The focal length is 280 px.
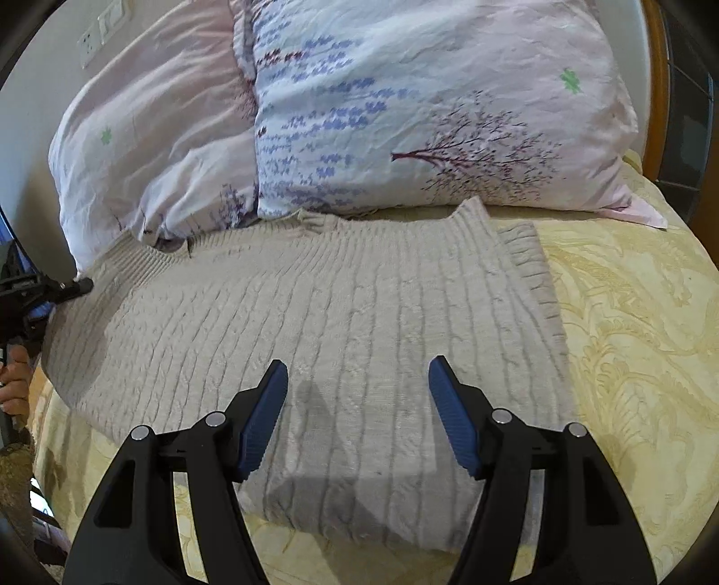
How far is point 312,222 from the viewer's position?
0.808 feet

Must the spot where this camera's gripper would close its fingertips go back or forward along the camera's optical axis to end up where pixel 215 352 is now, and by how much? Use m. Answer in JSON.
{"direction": "forward", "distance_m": 0.027}

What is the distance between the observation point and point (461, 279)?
164mm

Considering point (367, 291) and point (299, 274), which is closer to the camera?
point (367, 291)

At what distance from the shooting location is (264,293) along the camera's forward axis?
0.19 meters

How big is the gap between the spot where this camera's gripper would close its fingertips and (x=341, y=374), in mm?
13

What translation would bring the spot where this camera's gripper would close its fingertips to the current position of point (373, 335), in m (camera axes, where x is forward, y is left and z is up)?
(0.019, -0.006, 0.013)

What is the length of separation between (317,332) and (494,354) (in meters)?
0.10

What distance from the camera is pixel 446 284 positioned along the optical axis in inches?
6.45

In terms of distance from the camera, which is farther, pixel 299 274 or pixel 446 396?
pixel 299 274

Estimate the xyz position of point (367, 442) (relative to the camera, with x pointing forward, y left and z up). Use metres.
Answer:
(0.110, -0.004, -0.066)

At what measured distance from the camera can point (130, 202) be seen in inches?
10.71

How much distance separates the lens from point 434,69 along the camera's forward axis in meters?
0.16

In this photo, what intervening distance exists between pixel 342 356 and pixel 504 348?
84 millimetres

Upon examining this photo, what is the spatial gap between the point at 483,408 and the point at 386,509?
59mm

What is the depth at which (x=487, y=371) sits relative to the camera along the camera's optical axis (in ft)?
0.39

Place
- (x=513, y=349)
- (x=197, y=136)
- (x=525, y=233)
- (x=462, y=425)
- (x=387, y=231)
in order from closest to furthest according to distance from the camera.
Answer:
(x=462, y=425), (x=513, y=349), (x=525, y=233), (x=387, y=231), (x=197, y=136)

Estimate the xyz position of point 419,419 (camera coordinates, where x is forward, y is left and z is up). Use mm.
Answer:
(113, -27, -57)

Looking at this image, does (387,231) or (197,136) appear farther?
(197,136)

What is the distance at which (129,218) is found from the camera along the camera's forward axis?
285 millimetres

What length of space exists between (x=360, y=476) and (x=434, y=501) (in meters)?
0.03

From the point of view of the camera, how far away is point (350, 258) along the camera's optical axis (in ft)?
0.67

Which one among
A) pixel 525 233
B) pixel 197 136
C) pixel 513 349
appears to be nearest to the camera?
pixel 513 349

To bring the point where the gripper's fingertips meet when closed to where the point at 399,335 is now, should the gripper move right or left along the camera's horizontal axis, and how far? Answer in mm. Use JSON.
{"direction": "right", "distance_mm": 20}

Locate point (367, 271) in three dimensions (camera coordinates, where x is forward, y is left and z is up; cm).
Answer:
(18.9, -0.5, 1.4)

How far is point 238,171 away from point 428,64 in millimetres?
227

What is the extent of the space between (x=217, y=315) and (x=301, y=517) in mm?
145
